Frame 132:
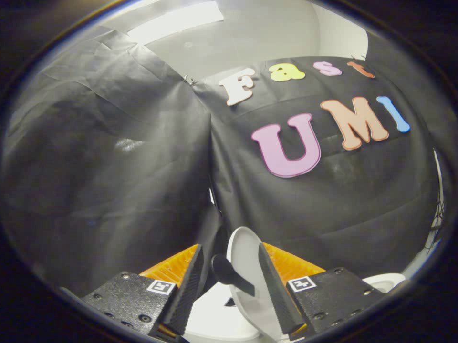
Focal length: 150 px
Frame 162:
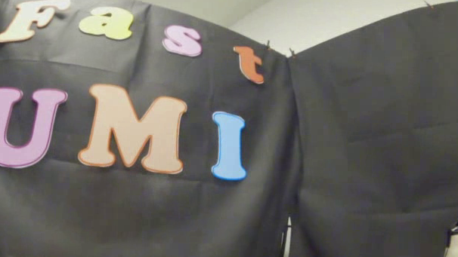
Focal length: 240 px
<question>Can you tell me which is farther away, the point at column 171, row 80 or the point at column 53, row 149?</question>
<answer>point at column 171, row 80</answer>
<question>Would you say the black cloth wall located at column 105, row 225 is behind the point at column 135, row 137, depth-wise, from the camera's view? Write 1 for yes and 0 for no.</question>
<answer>0</answer>
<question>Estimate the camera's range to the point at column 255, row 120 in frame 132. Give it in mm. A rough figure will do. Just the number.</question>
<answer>860</answer>
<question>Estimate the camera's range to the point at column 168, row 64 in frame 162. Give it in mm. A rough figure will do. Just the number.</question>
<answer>1048</answer>
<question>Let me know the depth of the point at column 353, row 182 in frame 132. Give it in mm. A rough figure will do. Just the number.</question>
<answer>550</answer>
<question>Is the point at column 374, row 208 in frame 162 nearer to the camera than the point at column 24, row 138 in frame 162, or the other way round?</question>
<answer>point at column 24, row 138 in frame 162</answer>
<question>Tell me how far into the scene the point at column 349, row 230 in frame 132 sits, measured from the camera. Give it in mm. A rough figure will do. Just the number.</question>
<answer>494</answer>
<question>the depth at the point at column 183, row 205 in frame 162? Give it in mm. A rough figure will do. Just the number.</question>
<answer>817</answer>
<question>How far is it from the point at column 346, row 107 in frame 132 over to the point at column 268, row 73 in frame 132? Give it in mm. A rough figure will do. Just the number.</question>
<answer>683</answer>
